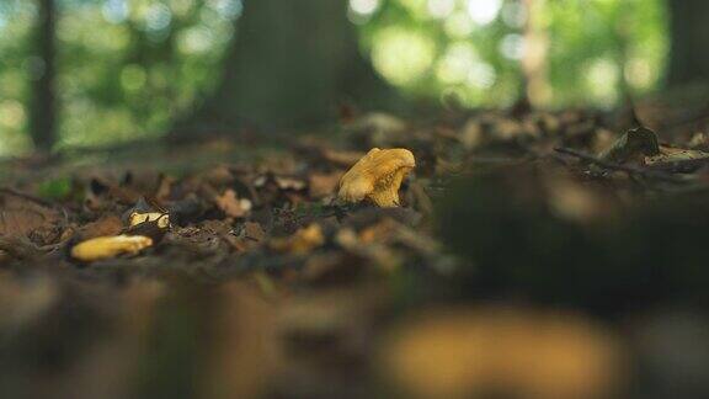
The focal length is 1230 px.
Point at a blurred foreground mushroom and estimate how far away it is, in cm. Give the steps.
Location: (110, 246)
Opposite edges: (72, 253), (152, 240)
Size in the image = sqrt((152 - 72)^2 + (253 - 240)^2) = 81 px
Physical size ≈ 4.7 cm
Depth = focal length * physical size / size in the image = 1230 * 4.7 / 81 = 71.4 cm
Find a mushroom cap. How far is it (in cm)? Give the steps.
Location: (377, 176)
Opposite edges: (340, 197), (412, 155)
Size in the image = sqrt((412 - 340)^2 + (197 - 155)^2) = 83 px
Physical size ≈ 5.7 cm
Depth = focal length * physical size / size in the image = 1230 * 5.7 / 83 = 84.5 cm
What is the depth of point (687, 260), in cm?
57.0
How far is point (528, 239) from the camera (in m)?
0.576
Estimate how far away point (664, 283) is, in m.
0.565
